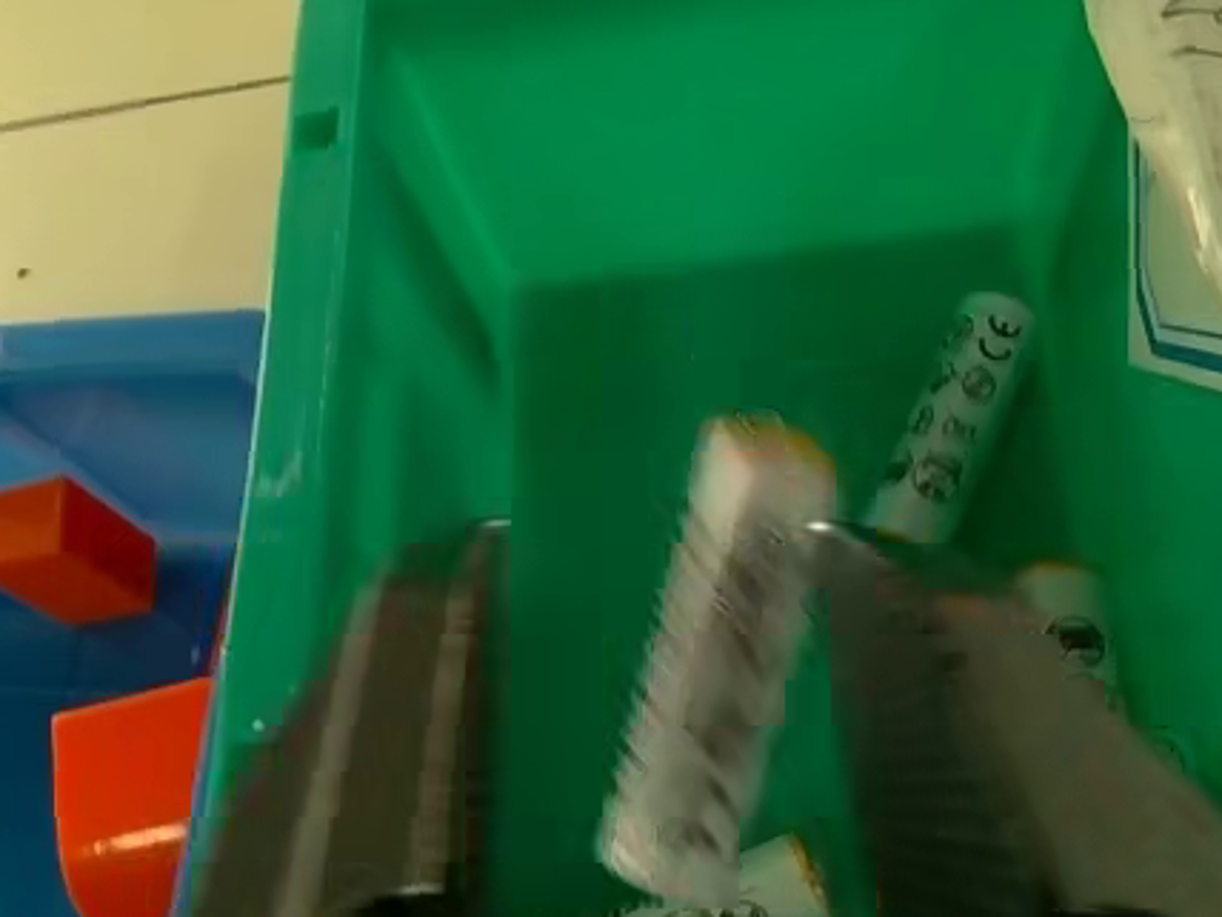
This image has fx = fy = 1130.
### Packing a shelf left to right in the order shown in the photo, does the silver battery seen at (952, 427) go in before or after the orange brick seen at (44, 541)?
After

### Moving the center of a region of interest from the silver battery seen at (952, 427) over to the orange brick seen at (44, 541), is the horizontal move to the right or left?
Left

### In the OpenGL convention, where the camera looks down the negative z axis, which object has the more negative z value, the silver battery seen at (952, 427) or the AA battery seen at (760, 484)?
The silver battery

